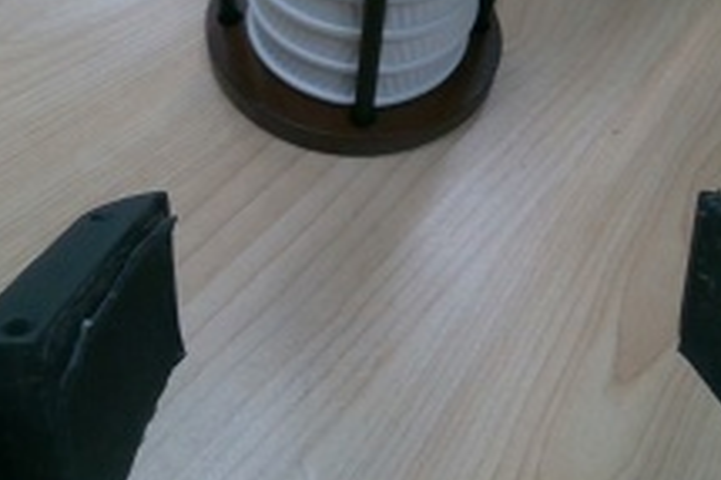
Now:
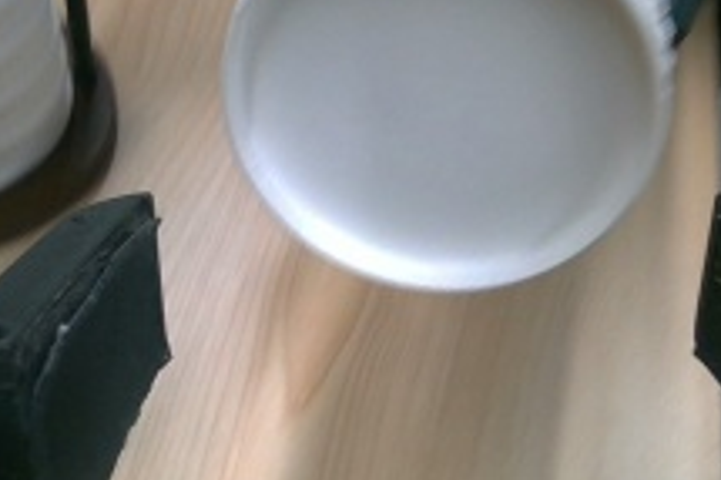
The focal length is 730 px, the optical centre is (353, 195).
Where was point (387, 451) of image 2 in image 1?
[708, 451]
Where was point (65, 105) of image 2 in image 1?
[465, 43]
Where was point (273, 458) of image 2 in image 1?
[593, 416]
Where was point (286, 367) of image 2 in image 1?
[620, 338]
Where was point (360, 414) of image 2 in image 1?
[686, 406]
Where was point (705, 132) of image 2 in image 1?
out of view
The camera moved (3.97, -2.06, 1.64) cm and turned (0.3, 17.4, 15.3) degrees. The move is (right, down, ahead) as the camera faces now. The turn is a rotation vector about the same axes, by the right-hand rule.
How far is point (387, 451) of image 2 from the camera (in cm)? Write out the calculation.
Match in image 1: (708, 451)
Lens distortion: small
Without the rotation = (708, 451) rotated by (-0.3, -17.4, -15.3) degrees = (513, 364)
Shift in x = 513 - 387 = 126 px
Pixels from centre = 513 - 353 = 160 px
Depth = (focal length × move right - pixels from centre × move ahead) / shift = (730 × 3.97 - 160 × 1.64) / 126 = (2898.1 - 262.4) / 126 = 2635.7 / 126 = 20.9 cm
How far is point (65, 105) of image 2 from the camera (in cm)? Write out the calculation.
Match in image 1: (465, 43)
Lens distortion: small
Without the rotation = (465, 43) rotated by (-0.3, -17.4, -15.3) degrees = (200, 51)
Shift in x = 200 - 65 = 135 px
Pixels from centre = 200 - 353 = -153 px
Depth = (focal length × move right - pixels from centre × move ahead) / shift = (730 × 3.97 - (-153) × 1.64) / 135 = (2898.1 - (-250.92)) / 135 = 3149.02 / 135 = 23.3 cm
